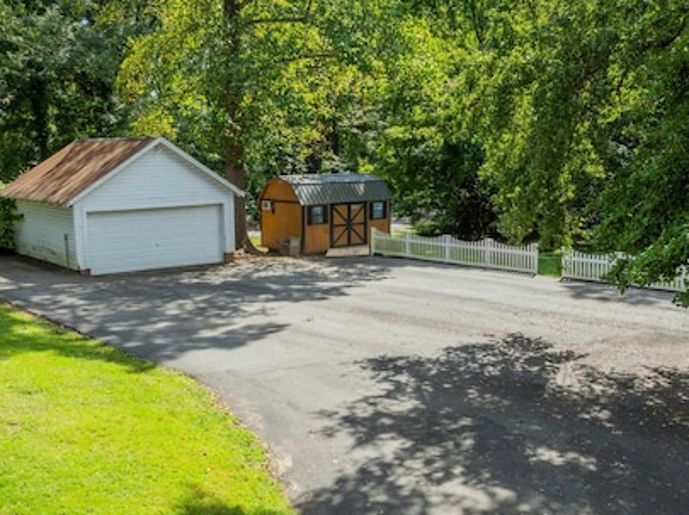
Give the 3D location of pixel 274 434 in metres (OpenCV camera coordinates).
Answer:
(-0.78, 1.98, 7.60)

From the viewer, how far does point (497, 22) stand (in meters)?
25.1

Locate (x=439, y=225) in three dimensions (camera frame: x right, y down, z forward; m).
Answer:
(3.83, -1.30, 26.98)

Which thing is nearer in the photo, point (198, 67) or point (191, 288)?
point (191, 288)

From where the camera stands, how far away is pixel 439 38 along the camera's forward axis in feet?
89.0

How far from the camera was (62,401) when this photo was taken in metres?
8.02

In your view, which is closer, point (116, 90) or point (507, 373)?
point (507, 373)

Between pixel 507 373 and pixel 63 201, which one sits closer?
pixel 507 373

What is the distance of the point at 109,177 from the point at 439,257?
33.2 ft

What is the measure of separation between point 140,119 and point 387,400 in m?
18.5

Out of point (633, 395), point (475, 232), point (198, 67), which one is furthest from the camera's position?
point (475, 232)

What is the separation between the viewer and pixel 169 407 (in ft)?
26.8

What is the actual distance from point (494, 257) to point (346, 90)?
7.71m

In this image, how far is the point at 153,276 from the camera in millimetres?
19018

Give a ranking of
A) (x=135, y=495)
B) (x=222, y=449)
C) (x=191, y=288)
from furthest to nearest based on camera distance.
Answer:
(x=191, y=288)
(x=222, y=449)
(x=135, y=495)

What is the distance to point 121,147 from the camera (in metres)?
20.6

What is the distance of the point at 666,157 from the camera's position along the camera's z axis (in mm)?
7105

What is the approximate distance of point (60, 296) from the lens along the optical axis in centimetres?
1563

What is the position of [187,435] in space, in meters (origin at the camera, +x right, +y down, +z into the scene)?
(-1.67, 1.91, 7.27)

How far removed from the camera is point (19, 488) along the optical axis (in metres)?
5.88

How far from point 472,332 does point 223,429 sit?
5988 mm

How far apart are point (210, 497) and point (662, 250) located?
195 inches

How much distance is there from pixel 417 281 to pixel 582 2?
31.7ft
